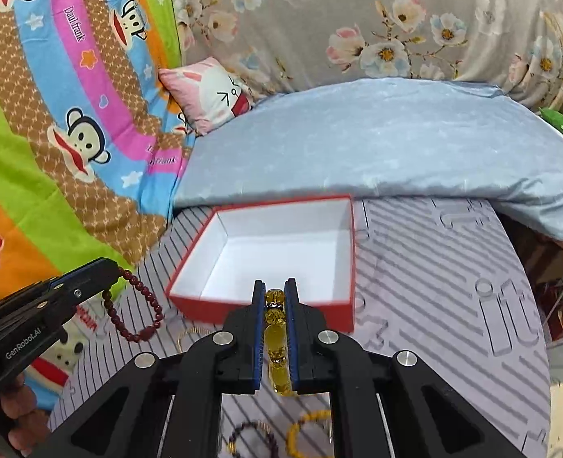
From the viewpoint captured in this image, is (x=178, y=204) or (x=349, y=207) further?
(x=178, y=204)

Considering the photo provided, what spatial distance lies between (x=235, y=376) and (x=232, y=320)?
1.04 inches

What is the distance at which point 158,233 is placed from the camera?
535 millimetres

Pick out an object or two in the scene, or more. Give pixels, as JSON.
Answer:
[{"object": "yellow bead bracelet", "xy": [276, 344]}, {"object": "dark red bead bracelet", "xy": [139, 307]}, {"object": "bright cartoon quilt", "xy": [49, 135]}]

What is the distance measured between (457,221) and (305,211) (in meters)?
0.250

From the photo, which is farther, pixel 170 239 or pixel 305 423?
pixel 170 239

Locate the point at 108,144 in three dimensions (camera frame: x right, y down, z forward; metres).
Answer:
(-0.475, -0.230, 0.552)

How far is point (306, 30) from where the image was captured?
0.821 metres

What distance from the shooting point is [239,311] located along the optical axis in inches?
3.70

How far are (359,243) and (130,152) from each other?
0.654 meters

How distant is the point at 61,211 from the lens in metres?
0.357

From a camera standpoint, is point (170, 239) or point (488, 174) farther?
point (170, 239)

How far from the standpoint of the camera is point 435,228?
1.109 ft

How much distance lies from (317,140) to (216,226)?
0.353 meters

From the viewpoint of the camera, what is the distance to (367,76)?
93.7 centimetres

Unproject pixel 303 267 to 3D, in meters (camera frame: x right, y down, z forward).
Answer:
(0.030, 0.054, 0.357)

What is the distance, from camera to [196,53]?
37.06 inches

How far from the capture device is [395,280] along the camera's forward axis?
0.297 m
